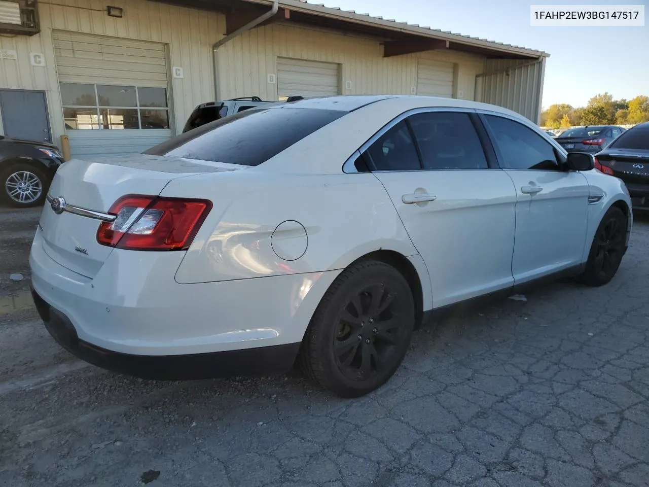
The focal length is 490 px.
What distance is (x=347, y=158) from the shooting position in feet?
8.41

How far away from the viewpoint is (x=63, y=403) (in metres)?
2.63

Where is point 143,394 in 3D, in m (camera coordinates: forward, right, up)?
(2.72, -0.99, -0.83)

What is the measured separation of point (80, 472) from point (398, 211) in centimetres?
191

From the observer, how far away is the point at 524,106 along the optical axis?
18094 millimetres

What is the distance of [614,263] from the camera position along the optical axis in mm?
4691

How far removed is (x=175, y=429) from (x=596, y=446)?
78.3 inches

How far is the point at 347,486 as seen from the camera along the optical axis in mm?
2035

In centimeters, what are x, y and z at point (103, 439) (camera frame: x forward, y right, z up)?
(234, -104, -92)

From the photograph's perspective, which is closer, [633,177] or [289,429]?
[289,429]

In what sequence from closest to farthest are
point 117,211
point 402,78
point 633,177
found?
point 117,211
point 633,177
point 402,78

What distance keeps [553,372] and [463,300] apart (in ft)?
2.21

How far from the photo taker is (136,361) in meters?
2.06

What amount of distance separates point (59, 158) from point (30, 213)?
1.14 meters

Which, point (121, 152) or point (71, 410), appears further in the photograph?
point (121, 152)

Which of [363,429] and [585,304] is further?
[585,304]

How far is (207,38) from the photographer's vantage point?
12141 millimetres

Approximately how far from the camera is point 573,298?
4.35 metres

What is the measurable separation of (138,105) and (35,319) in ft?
29.9

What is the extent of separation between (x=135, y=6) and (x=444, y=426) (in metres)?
11.6

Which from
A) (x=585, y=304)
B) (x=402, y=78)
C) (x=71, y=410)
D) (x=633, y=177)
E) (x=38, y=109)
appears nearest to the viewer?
(x=71, y=410)

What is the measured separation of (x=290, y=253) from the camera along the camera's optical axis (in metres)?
2.21

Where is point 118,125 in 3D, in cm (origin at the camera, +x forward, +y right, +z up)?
(1159, -481, 277)
